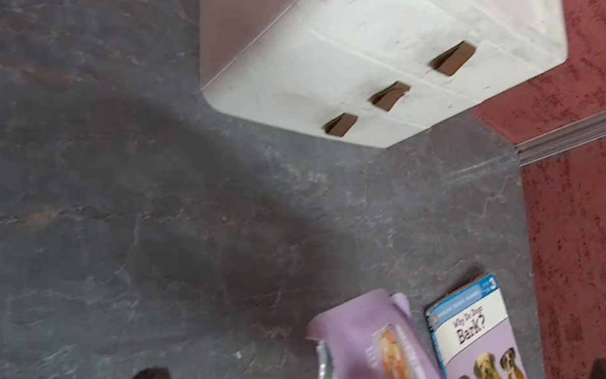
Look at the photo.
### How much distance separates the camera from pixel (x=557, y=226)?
That's 78.7 cm.

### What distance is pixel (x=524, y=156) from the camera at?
The camera is 86.2 cm from pixel (x=524, y=156).

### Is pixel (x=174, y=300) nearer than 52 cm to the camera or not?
yes

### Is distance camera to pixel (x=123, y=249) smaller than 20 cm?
no

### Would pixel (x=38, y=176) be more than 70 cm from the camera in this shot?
no

